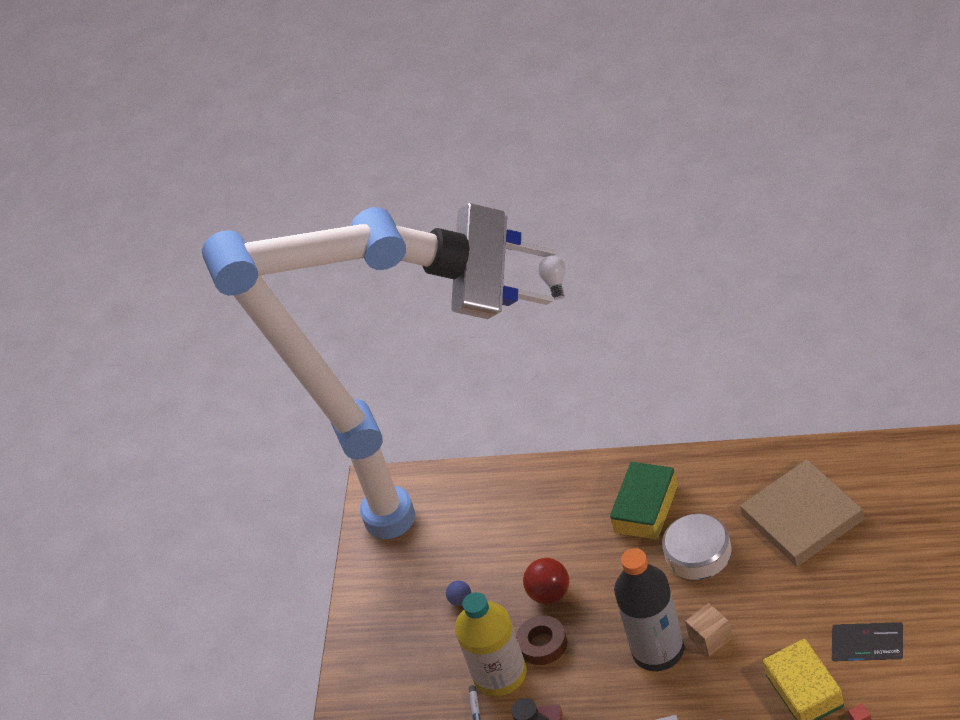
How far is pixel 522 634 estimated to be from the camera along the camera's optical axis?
10.681 feet

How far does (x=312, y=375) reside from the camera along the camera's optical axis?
3186mm

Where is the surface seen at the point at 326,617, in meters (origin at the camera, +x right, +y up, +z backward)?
(-0.264, -0.444, -4.471)

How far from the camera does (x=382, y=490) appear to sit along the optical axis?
11.063 feet

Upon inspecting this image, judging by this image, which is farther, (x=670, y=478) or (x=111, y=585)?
(x=111, y=585)

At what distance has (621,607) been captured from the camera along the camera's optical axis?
10.247 ft

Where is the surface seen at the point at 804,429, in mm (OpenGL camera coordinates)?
(566, -121, -4527)

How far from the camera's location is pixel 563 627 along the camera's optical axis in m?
3.250

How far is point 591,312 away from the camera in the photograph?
4.813 meters

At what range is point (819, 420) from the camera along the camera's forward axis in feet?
14.874

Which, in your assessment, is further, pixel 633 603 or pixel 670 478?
pixel 670 478

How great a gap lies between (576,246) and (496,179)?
264 mm

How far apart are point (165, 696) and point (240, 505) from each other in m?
0.412

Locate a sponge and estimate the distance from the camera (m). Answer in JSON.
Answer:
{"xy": [803, 682], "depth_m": 3.103}

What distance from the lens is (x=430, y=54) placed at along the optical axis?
5.384 m

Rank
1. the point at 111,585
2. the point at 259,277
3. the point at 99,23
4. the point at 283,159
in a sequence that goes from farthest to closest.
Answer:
the point at 99,23 → the point at 283,159 → the point at 111,585 → the point at 259,277

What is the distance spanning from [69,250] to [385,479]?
2016 mm

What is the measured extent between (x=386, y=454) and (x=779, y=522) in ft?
4.942
